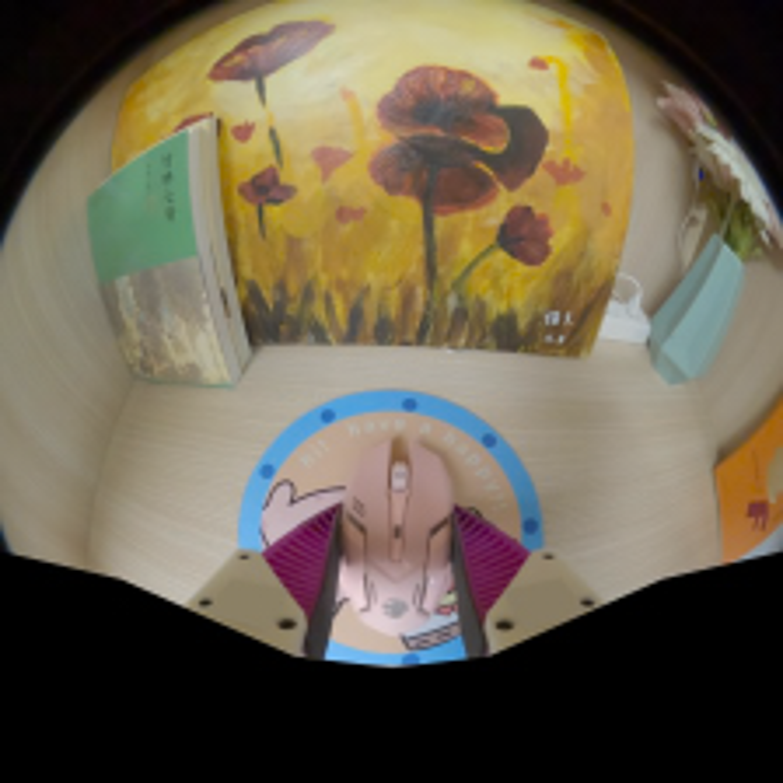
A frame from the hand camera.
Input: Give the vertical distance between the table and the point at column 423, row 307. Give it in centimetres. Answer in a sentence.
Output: Its height is 4.8 centimeters.
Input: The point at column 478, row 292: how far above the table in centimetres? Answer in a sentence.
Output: Its height is 6.5 centimeters.
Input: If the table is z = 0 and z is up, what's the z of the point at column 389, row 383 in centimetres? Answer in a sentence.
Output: Its height is 0.0 centimeters.
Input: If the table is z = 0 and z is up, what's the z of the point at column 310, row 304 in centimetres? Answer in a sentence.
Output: It's 4.8 centimeters up.
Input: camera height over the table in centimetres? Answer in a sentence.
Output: It's 20.9 centimeters up.
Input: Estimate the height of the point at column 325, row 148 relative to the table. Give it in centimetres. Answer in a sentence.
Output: Its height is 17.6 centimeters.
